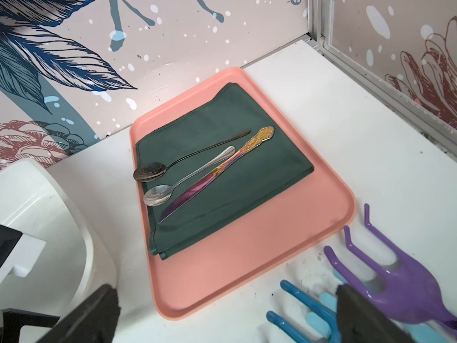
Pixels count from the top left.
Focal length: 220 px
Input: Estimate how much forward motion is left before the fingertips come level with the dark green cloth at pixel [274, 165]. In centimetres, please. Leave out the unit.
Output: 22.9
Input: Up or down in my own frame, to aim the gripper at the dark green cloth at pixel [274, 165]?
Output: down
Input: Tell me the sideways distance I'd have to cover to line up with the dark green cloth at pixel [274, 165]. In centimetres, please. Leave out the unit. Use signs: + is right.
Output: 7.2
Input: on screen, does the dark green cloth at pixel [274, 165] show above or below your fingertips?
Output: above
